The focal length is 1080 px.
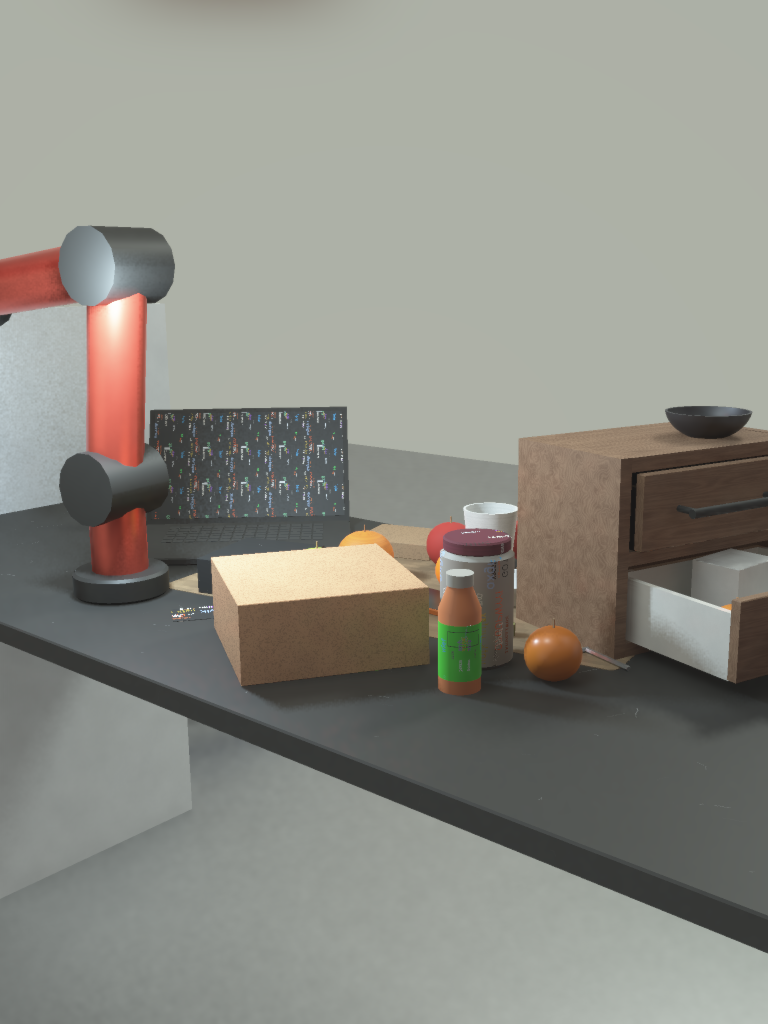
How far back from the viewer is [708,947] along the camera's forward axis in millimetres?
1986

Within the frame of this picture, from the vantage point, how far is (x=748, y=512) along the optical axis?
130.2 cm

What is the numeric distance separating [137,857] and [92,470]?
1185 millimetres

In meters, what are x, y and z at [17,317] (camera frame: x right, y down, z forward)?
(-0.685, -0.363, 2.027)

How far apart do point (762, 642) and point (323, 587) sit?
47.5 centimetres

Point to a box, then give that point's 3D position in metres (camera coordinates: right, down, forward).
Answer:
(318, 613), at (-0.072, 0.111, 1.190)

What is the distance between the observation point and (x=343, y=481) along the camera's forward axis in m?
1.935

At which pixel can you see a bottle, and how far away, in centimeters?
[459,635], 113.8 centimeters

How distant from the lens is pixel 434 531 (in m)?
1.624

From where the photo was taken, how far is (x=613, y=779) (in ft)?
3.147

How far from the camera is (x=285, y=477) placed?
193.4 centimetres

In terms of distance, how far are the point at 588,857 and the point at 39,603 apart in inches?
36.09

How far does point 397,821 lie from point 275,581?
1363 mm

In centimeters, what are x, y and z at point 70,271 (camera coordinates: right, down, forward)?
(-40.4, -31.0, 139.7)

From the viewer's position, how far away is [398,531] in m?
1.773

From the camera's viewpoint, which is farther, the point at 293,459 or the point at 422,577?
the point at 293,459

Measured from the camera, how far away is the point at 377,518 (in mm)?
5466

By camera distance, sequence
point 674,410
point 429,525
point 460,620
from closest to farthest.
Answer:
point 460,620 → point 674,410 → point 429,525

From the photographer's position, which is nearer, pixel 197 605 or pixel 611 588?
pixel 611 588
